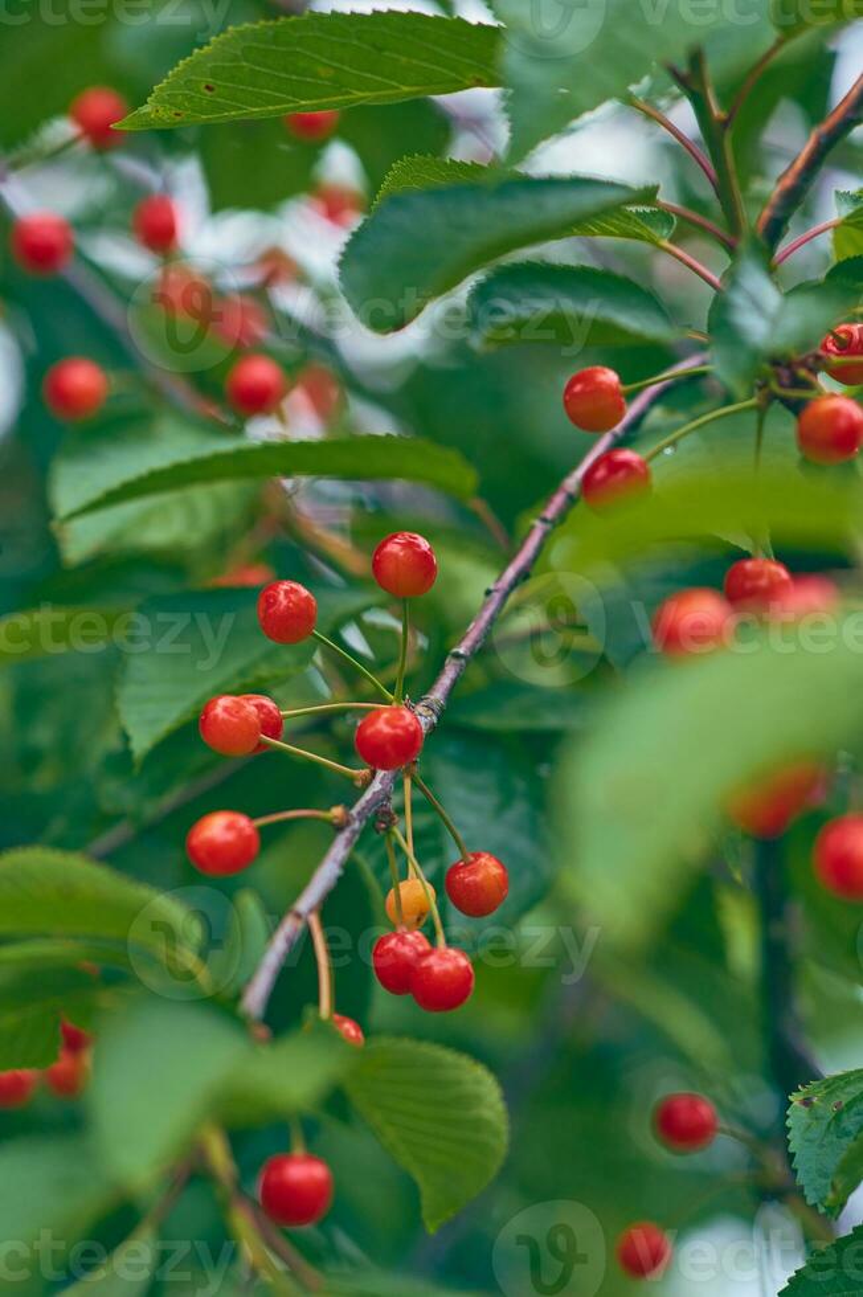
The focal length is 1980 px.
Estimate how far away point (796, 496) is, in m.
0.297
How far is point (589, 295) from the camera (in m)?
0.489
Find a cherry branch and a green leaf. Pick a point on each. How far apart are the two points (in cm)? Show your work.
Cherry branch: pixel (433, 704), depth ≈ 43.8 cm
Green leaf: pixel (323, 68), depth ≈ 45.6 cm
Gap across the image ≈ 14.8 cm
Depth gap = 45.6 - 43.8 = 1.8 cm
Straight-line distance = √(gap across the image² + depth gap²) = √(14.8² + 1.8²) = 14.9 cm
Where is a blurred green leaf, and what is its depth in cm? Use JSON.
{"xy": [433, 1118], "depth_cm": 42.3}
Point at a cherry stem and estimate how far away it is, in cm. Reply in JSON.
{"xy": [700, 424], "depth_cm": 47.7}
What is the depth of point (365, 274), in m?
0.404
